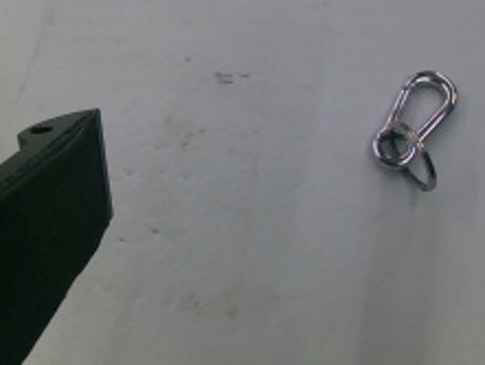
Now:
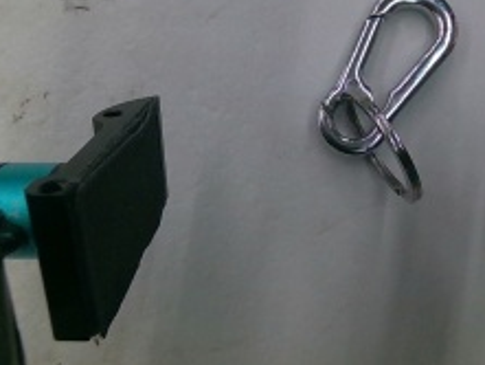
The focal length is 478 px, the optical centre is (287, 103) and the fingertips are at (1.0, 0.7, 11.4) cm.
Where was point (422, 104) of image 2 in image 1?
[436, 141]
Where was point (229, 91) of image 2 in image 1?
[316, 131]
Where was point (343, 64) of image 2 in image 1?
[387, 115]
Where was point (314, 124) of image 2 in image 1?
[370, 151]
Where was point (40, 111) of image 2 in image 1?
[198, 140]
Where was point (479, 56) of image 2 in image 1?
[473, 113]
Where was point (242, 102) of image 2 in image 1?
[324, 137]
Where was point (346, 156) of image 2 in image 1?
[390, 169]
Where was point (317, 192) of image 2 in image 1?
[371, 193]
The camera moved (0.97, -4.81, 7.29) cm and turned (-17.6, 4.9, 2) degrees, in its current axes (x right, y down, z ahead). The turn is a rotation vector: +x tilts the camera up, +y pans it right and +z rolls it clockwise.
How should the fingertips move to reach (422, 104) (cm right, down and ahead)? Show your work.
In image 1: (436, 141)
Lens distortion: small
Corrected for the turn = (436, 141) rotated by (17.6, -4.9, -2) degrees = (394, -12)
Disparity in y = -12 - 104 = -116 px
Pixels from centre = -12 - 103 = -115 px
Depth = (focal length * move down - pixels from centre * move ahead) / disparity = (478 * (-4.81) - (-115) * 7.29) / (-116) = (-2299.18 - (-838.35)) / (-116) = -1460.83 / (-116) = 12.6 cm
Right of the camera = (x - centre x) * depth / focal length = (422 - 287) * 12.6 / 478 = 3.6 cm
Down from the camera = (y - centre y) * depth / focal length = (104 - 103) * 12.6 / 478 = 0.0 cm
From the fingertips = (right, down, depth) - fingertips = (3.6, 0.0, 12.6) - (1.0, 0.7, 11.4) = (2.6, -0.7, 1.2) cm
If I closed now, would that point be between the fingertips? maybe
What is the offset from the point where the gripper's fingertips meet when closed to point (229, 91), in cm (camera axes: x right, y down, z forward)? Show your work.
In image 1: (316, 131)
Lens distortion: small
Corrected for the turn = (316, 131) rotated by (17.6, -4.9, -2) degrees = (273, -19)
Disparity in y = -19 - 91 = -110 px
Pixels from centre = -19 - 103 = -122 px
Depth = (focal length * move down - pixels from centre * move ahead) / disparity = (478 * (-4.81) - (-122) * 7.29) / (-110) = (-2299.18 - (-889.38)) / (-110) = -1409.8 / (-110) = 12.8 cm
Right of the camera = (x - centre x) * depth / focal length = (229 - 287) * 12.8 / 478 = -1.6 cm
Down from the camera = (y - centre y) * depth / focal length = (91 - 103) * 12.8 / 478 = -0.3 cm
From the fingertips = (right, down, depth) - fingertips = (-1.6, -0.3, 12.8) - (1.0, 0.7, 11.4) = (-2.6, -1.0, 1.4) cm
If I closed now, would that point be between the fingertips? no
